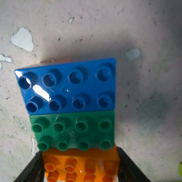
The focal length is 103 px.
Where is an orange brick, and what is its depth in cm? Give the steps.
Location: (80, 165)
Edges: (44, 167), (119, 163)
Span in the image = √((119 − 44)² + (167 − 163)²) = 75 px
Actual span ≈ 5.9 cm
Distance from the camera = focal length × actual span ÷ span in the image = 103 × 5.9 ÷ 75 = 8.1 cm
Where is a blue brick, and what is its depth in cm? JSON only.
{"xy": [66, 86], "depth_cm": 6.6}
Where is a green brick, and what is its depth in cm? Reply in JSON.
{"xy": [72, 130], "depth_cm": 7.6}
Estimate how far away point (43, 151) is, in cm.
8.0
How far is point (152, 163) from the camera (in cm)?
13.6
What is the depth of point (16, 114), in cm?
12.6
